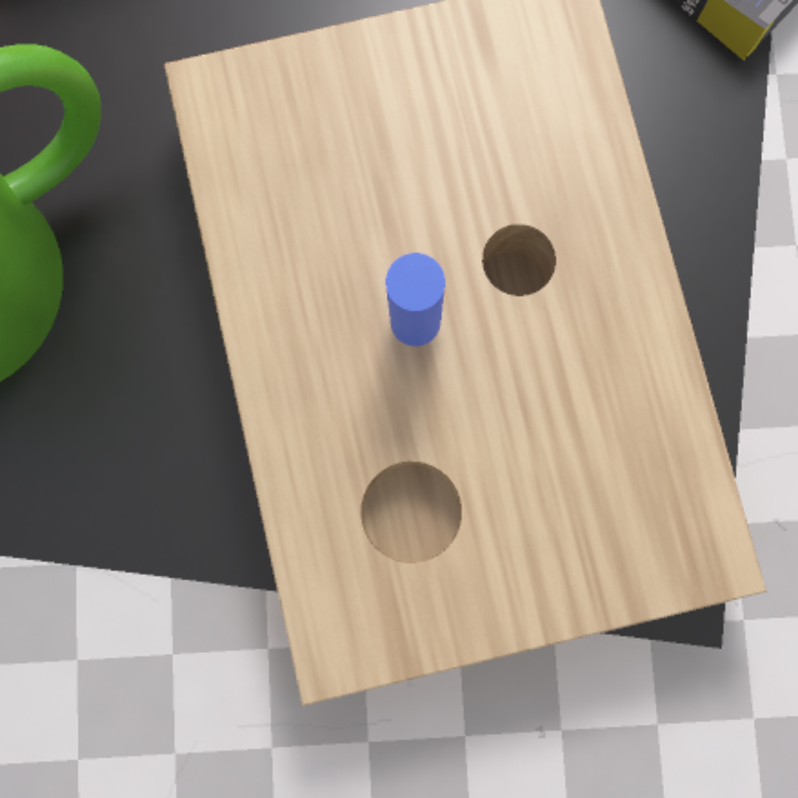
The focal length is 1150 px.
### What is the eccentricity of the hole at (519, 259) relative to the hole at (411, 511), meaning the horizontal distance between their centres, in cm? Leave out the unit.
7.5

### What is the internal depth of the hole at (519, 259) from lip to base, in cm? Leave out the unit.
3.1

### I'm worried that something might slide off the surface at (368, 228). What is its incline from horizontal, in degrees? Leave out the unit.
0

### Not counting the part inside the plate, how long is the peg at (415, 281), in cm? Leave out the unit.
4.8

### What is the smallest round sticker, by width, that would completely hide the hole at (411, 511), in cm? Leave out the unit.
2.7

